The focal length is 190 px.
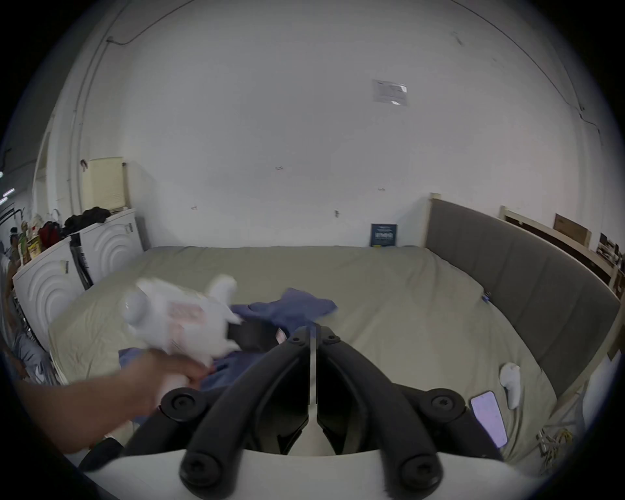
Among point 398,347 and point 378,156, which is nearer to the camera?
point 398,347

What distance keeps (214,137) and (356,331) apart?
1311 mm

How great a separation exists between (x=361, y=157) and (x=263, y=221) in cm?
72.4

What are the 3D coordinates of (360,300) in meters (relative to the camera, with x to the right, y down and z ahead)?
(0.162, 0.170, 0.593)

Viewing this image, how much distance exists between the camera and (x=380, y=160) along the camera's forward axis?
38.43 inches

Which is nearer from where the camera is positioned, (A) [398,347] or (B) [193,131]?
(A) [398,347]

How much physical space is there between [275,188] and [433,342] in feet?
3.524

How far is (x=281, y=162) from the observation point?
1.008 meters

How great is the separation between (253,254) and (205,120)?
97.4 centimetres

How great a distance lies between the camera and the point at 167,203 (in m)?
1.119

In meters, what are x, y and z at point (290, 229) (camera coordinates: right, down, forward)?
(-0.140, -0.130, 1.157)

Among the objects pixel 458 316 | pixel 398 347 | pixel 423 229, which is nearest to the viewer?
pixel 398 347

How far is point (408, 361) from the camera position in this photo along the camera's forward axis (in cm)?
35.8

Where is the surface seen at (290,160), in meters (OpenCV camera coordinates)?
(-0.128, -0.529, 1.001)

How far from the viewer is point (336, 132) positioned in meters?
0.930

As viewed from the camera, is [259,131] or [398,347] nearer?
[398,347]

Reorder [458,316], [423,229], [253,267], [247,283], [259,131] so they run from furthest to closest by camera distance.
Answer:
1. [423,229]
2. [259,131]
3. [253,267]
4. [247,283]
5. [458,316]

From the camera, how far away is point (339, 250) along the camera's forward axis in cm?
103.9

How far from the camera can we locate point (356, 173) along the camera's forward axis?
1.016 meters

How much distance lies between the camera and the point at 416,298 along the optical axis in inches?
22.32

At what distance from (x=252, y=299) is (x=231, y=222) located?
723mm

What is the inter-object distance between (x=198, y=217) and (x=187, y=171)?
0.348 m

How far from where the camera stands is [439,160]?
3.040 feet
